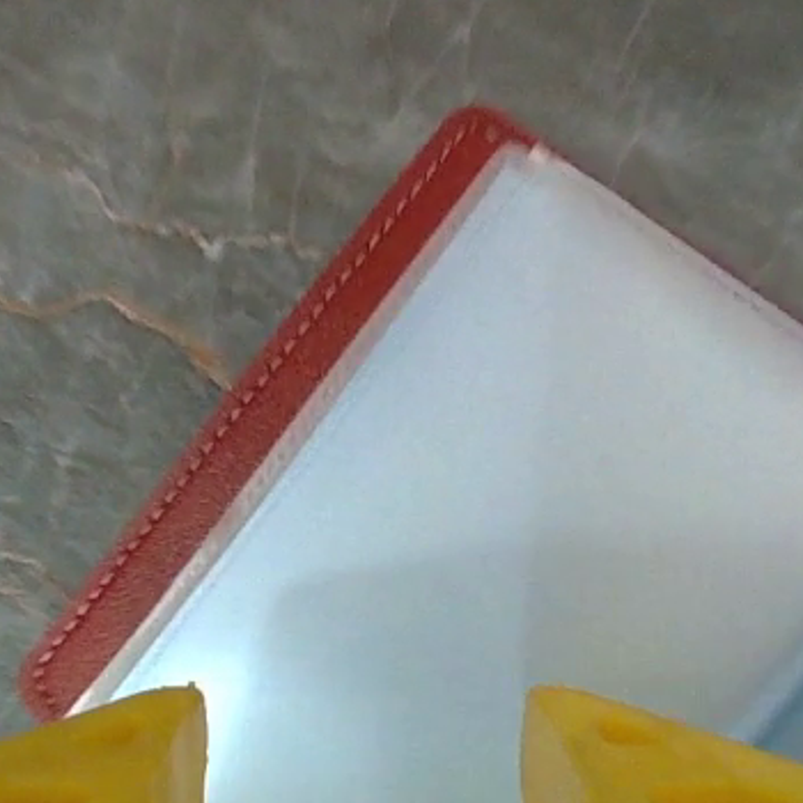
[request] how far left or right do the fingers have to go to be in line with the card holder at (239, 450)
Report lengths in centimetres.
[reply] Roughly 1.8 centimetres to the left for the card holder at (239, 450).
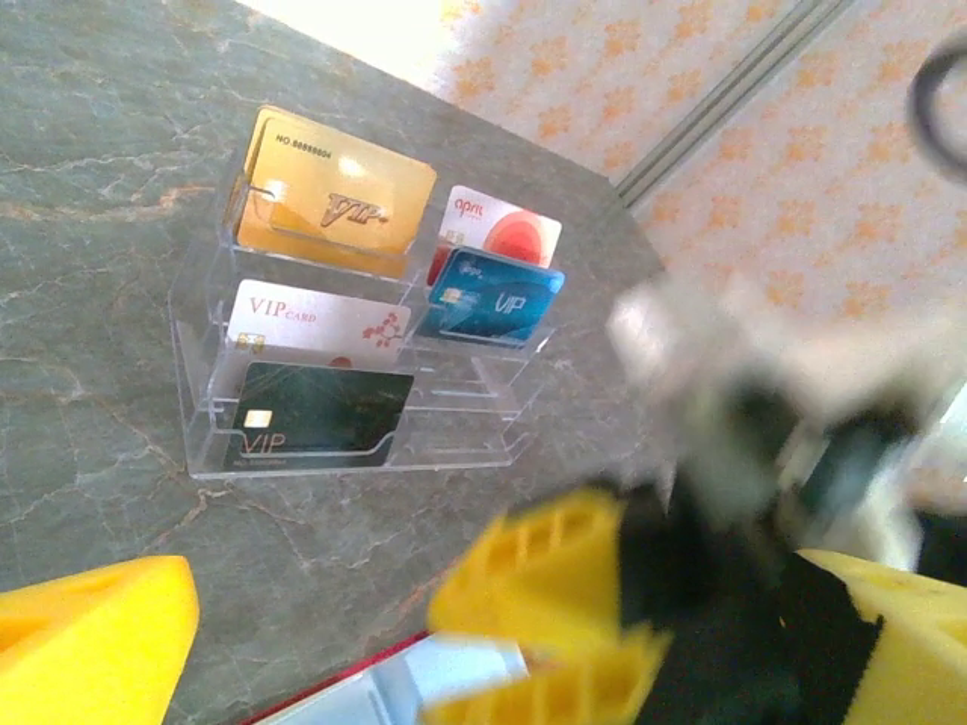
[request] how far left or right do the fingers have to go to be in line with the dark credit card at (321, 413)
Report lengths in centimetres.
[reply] Roughly 7.6 centimetres to the left for the dark credit card at (321, 413).
